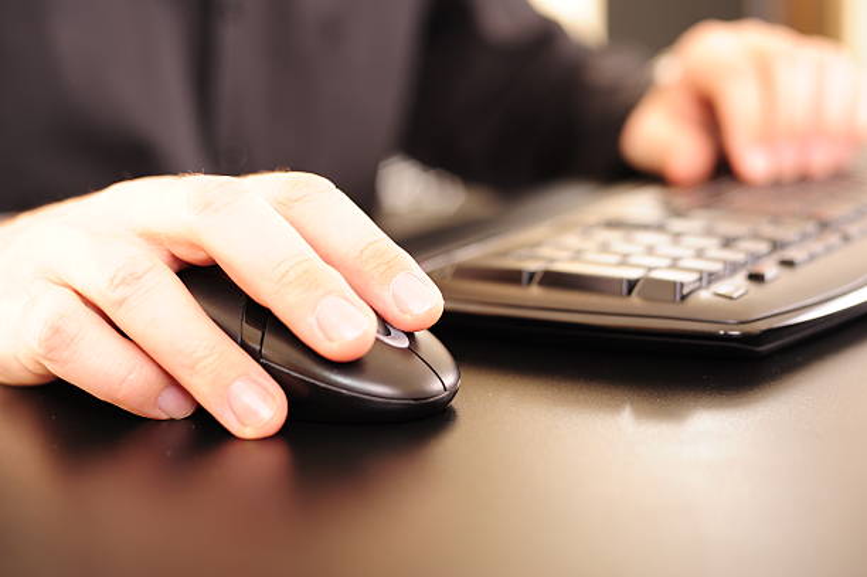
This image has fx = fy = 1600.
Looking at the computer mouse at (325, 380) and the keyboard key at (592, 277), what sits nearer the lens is the computer mouse.
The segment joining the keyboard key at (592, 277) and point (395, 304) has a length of 3.7 inches.
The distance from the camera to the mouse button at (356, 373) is 18.7 inches.
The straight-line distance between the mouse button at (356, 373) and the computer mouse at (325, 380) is 0.4 inches.
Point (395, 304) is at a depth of 19.1 inches.
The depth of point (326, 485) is 17.3 inches.
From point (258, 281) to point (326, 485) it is 2.9 inches.
